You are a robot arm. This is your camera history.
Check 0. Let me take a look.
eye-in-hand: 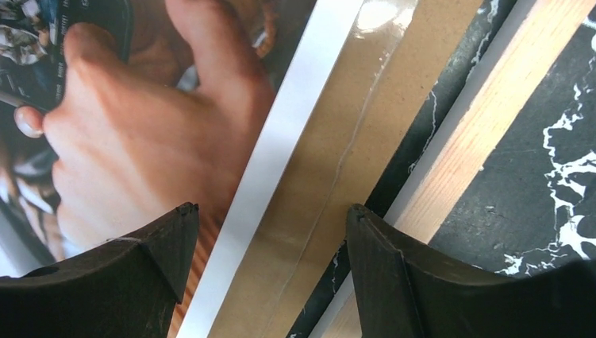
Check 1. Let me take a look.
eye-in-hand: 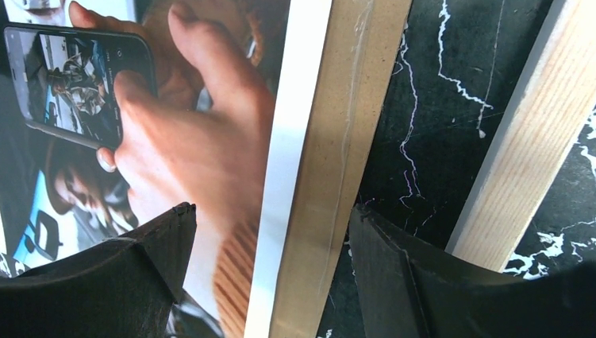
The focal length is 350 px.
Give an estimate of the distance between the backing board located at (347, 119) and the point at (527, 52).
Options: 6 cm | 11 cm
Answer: 6 cm
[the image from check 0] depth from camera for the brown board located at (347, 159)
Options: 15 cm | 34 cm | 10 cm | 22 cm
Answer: 15 cm
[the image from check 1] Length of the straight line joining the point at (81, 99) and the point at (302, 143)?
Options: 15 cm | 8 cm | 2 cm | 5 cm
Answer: 15 cm
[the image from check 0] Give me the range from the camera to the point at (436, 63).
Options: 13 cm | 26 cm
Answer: 13 cm
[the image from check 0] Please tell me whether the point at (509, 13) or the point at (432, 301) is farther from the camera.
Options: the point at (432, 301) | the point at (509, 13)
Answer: the point at (509, 13)
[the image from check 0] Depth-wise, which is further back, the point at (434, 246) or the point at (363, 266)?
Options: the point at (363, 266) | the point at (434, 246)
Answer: the point at (434, 246)
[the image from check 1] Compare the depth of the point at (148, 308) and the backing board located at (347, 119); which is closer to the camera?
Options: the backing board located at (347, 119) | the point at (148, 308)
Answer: the point at (148, 308)
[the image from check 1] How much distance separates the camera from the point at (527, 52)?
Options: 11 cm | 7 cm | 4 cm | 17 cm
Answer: 11 cm
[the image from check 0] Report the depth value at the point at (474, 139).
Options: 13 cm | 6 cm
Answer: 13 cm
